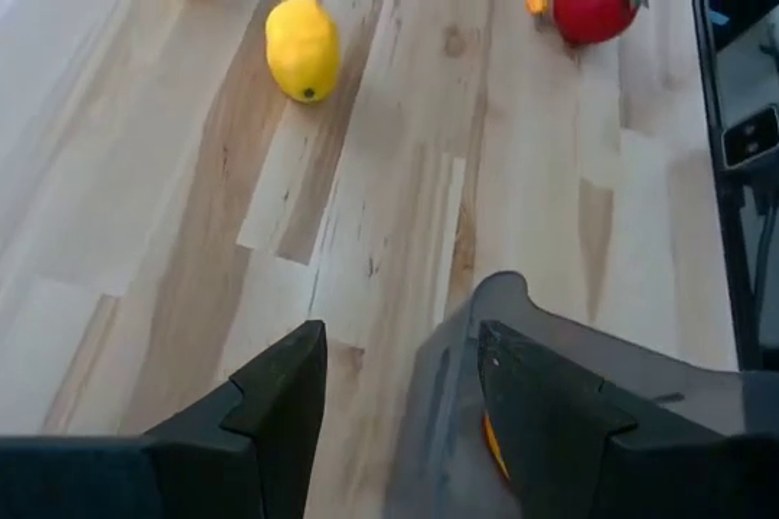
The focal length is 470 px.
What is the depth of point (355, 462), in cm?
24.5
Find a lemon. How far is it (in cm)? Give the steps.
Position in the image: (302, 36)
Edge pixels: (267, 51), (338, 51)
Apparent size = 338 - 267 = 71 px
Actual size ~ 4.3 cm
Distance = focal length * actual size / apparent size = 470 * 4.3 / 71 = 28.5 cm
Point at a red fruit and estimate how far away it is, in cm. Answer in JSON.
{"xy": [587, 23], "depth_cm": 38.0}
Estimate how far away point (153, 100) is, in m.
0.288
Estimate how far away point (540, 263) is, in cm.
32.0
